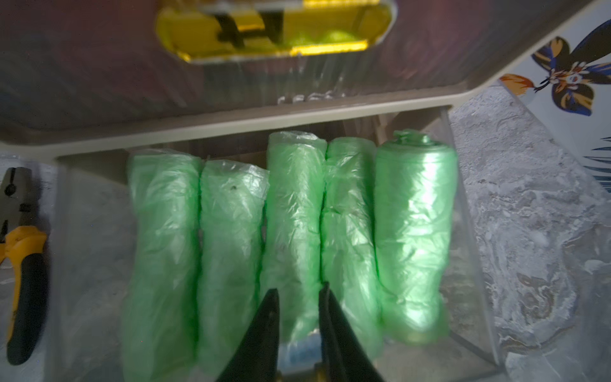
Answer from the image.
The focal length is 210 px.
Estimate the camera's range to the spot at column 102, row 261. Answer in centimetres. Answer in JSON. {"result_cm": 21.1}
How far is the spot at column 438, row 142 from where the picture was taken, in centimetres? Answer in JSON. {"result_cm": 10.3}
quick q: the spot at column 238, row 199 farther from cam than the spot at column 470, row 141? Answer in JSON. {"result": false}
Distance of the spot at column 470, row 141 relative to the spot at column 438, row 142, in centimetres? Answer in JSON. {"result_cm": 25.3}
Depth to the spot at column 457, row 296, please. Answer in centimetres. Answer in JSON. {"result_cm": 23.8}
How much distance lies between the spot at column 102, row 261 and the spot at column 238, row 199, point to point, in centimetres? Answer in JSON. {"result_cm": 20.4}
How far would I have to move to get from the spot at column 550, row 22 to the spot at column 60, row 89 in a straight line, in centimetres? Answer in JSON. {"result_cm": 15.3}
